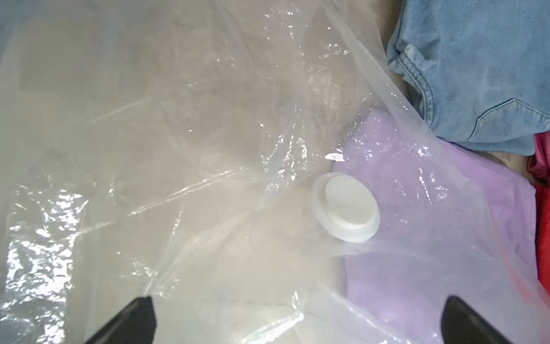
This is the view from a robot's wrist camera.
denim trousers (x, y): (485, 57)
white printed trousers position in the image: not in the image
